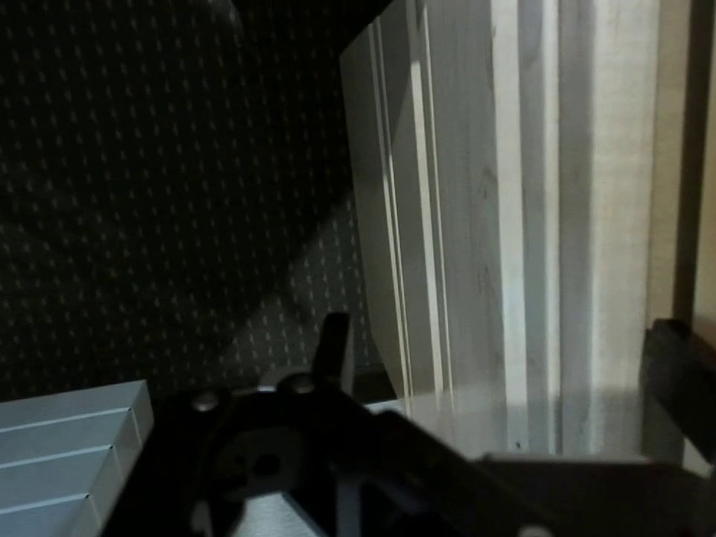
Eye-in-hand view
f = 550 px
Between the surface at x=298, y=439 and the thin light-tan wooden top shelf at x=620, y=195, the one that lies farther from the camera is the thin light-tan wooden top shelf at x=620, y=195.
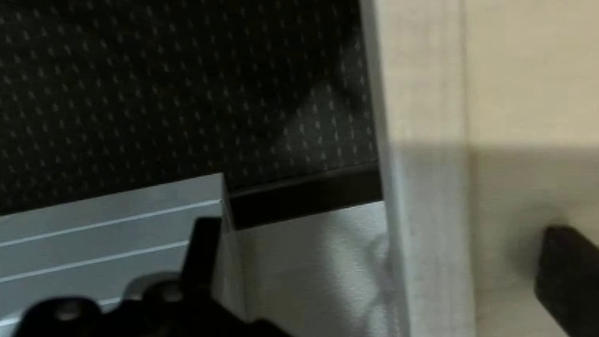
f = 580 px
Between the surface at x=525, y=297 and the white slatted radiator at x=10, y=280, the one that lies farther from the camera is the white slatted radiator at x=10, y=280.
